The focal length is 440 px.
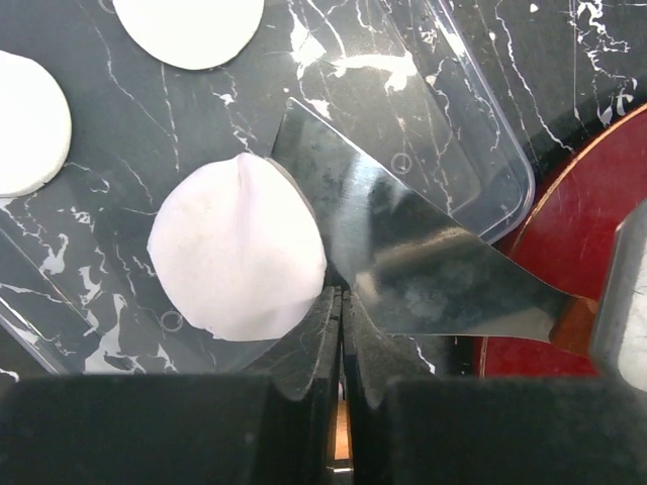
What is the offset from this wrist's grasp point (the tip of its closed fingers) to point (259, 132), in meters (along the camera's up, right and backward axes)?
(0.072, -0.037, -0.066)

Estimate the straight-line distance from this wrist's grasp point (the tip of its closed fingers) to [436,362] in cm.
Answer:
13.1

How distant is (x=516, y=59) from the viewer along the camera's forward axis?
22.5 centimetres

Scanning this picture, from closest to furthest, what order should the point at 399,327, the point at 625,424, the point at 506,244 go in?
the point at 625,424, the point at 399,327, the point at 506,244

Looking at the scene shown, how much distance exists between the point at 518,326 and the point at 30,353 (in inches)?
8.95

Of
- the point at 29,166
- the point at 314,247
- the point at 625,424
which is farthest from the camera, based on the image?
the point at 29,166

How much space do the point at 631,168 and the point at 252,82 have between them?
0.218 metres

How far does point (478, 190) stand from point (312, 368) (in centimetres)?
18.5

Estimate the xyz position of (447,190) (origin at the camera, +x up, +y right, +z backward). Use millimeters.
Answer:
(28, 67, -233)

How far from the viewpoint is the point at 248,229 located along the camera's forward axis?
0.128m

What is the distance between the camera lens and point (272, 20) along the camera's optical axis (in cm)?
20.6

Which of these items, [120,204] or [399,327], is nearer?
[399,327]

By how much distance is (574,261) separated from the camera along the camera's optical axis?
24.9 cm

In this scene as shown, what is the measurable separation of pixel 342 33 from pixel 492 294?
142 mm

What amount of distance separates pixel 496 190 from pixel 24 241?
236 millimetres

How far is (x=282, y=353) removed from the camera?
0.090 metres

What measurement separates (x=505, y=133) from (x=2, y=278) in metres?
0.263

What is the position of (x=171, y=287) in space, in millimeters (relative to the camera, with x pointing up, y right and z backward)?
(-14, -47, -138)

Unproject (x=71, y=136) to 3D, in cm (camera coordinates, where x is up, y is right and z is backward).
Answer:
(4.8, -11.5, -20.5)

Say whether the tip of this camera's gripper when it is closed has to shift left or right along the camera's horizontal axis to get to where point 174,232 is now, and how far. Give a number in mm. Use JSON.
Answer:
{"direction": "left", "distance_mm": 51}

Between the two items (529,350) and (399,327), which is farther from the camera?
(529,350)

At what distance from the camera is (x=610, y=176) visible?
0.242 m

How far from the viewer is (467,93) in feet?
0.739

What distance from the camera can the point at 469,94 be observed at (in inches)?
8.88

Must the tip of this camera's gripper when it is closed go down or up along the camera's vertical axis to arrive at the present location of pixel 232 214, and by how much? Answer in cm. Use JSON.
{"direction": "up", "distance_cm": 2.7}

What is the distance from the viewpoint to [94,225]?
21.3cm

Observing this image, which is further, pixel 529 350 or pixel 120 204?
pixel 529 350
